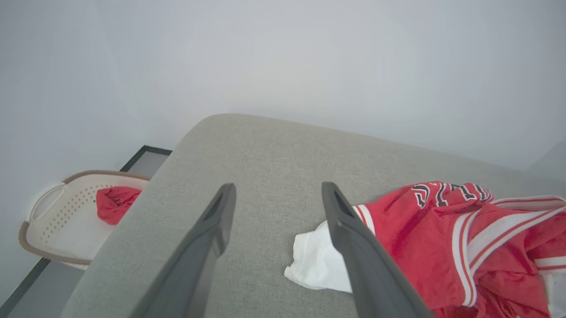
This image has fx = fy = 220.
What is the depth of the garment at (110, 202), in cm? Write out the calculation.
True span ≈ 9.8 cm
Edges: (100, 217), (123, 186)
Span in pixels = √((123 - 100)² + (217 - 186)²) = 39 px
Depth = focal length × true span / span in pixels = 220 × 9.8 / 39 = 55.3 cm
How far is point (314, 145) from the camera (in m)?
0.441
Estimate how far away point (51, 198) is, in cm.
52.2
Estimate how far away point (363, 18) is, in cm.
47.8
